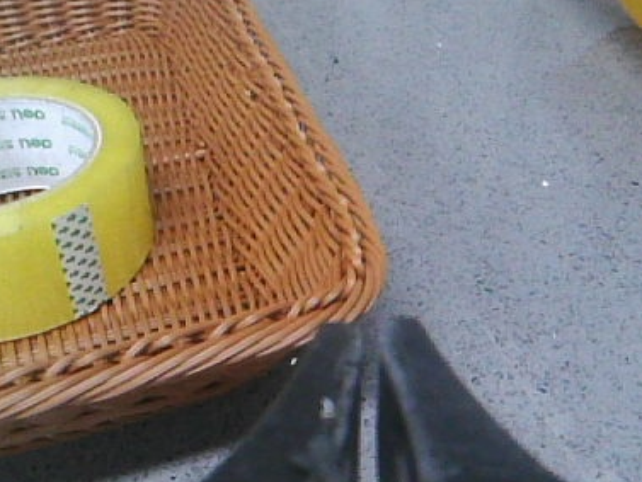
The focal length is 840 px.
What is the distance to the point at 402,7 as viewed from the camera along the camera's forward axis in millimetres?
559

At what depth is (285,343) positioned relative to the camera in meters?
0.252

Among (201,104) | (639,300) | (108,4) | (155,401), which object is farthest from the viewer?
(108,4)

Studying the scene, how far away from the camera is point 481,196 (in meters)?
0.405

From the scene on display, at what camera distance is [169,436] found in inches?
11.84

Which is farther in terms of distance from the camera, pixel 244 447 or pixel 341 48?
pixel 341 48

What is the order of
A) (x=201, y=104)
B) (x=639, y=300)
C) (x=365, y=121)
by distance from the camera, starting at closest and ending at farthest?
(x=639, y=300)
(x=201, y=104)
(x=365, y=121)

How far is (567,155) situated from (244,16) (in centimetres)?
18.1

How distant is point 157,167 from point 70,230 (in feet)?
0.349

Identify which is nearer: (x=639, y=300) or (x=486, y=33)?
(x=639, y=300)

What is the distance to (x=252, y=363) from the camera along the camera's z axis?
0.256 m

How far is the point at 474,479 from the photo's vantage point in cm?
7.3

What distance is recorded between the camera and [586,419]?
0.308 meters

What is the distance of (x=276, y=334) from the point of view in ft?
0.824

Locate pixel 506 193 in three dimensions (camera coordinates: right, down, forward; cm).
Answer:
(9.1, -2.3, 40.8)

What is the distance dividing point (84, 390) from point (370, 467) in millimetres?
148

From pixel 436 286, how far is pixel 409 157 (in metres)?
0.093

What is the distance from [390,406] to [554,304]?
0.904 feet

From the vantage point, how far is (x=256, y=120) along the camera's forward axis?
1.200 ft

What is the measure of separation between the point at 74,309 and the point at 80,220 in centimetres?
3.6

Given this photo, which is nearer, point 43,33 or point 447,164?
point 447,164

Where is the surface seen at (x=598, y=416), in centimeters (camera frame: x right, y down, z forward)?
(10.2, 6.4, 31.0)

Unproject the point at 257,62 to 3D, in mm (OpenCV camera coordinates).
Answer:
(-28, -79, 370)
